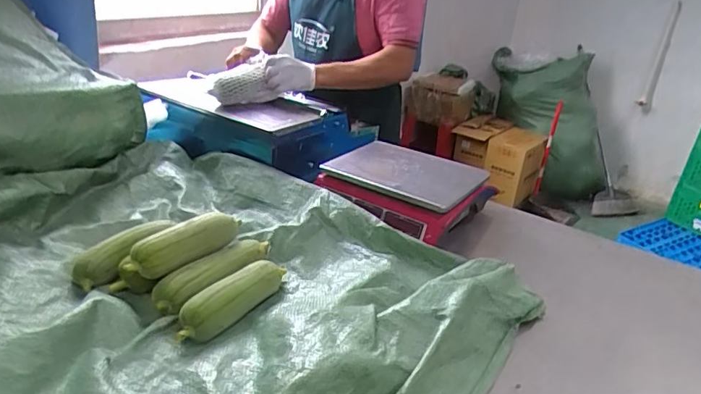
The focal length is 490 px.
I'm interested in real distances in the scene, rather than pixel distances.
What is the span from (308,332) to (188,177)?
65.0cm

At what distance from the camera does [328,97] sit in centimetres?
136.9

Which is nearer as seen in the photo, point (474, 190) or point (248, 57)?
point (474, 190)

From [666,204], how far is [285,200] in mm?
2239

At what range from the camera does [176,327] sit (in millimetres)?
691

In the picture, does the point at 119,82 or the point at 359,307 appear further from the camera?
the point at 119,82

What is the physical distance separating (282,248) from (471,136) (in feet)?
6.48

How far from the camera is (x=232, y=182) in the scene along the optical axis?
108.9 cm

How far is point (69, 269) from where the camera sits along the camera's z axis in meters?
0.78

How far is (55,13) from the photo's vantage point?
4.483ft

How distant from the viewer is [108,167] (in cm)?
112.4

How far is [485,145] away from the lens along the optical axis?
2.68 m

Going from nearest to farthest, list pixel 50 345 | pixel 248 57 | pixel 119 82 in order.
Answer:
1. pixel 50 345
2. pixel 119 82
3. pixel 248 57

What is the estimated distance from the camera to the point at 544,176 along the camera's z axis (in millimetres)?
2742

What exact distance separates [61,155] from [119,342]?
0.48 m

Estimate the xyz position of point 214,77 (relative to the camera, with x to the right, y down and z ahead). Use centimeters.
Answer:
(-34.3, -30.0, 123.6)

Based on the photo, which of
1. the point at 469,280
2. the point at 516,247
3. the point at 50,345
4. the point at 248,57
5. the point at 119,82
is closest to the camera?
the point at 50,345

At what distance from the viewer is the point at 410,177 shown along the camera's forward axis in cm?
101.8

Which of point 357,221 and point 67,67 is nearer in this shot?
point 357,221

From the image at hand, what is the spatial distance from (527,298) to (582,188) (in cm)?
215.5

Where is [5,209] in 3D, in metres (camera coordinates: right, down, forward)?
(-0.588, 0.021, 0.835)

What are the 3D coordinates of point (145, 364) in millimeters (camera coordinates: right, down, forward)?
(-267, 218, 639)

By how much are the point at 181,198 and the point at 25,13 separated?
23.93 inches
